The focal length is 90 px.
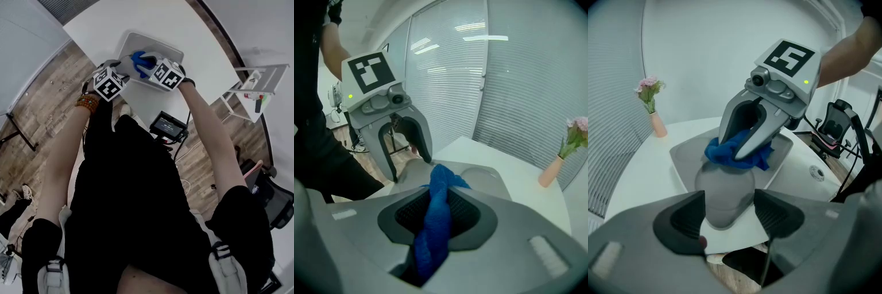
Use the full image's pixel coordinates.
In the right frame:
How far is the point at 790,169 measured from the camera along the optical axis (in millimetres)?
246

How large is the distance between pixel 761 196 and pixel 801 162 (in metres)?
0.282

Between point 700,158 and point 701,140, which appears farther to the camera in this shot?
point 701,140

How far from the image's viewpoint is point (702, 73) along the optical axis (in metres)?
0.762

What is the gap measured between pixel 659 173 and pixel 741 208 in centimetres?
27.0

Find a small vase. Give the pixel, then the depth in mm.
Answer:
[659,124], 324 mm

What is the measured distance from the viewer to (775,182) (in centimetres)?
21.4

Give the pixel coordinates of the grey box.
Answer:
(688,162)

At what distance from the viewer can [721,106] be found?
107.2cm

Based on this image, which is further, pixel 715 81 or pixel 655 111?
pixel 715 81

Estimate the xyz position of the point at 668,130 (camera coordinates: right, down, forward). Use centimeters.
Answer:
(-37.8, -9.5, 40.7)

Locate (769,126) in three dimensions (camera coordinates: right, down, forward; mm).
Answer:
(46, -28, 110)

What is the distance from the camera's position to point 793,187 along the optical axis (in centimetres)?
20.0

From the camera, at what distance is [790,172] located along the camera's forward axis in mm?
237

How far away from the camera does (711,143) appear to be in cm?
14.2

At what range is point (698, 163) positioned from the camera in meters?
0.144

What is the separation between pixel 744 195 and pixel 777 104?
0.430ft

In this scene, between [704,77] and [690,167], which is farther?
[704,77]

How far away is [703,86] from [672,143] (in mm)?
880
